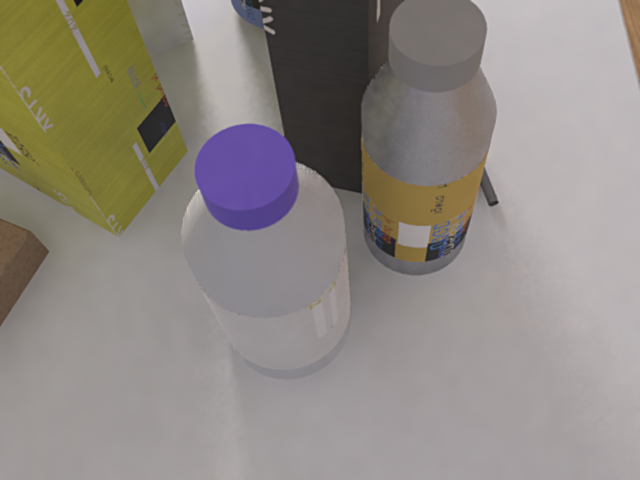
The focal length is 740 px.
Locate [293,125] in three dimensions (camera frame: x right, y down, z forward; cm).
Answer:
(-1.2, -5.0, 32.3)

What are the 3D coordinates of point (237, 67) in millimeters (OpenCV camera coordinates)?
(-45, -94, 401)

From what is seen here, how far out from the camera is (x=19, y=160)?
1.122ft

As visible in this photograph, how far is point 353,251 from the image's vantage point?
13.72 inches

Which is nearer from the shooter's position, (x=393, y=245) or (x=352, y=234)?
(x=393, y=245)

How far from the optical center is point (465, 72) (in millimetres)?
228

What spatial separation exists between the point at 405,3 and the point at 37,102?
13.6cm

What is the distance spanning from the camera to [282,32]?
0.884ft

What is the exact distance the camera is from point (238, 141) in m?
0.222

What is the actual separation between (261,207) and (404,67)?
0.064 meters

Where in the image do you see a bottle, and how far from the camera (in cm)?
(426,135), 24.7 cm

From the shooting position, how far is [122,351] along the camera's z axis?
0.334 m

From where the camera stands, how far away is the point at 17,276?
1.117ft

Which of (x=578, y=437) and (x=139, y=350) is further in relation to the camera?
(x=139, y=350)

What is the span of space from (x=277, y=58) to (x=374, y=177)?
59 millimetres

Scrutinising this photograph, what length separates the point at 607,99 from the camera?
0.377 m

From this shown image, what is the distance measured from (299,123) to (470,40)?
110 millimetres

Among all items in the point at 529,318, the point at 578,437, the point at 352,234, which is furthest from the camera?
the point at 352,234
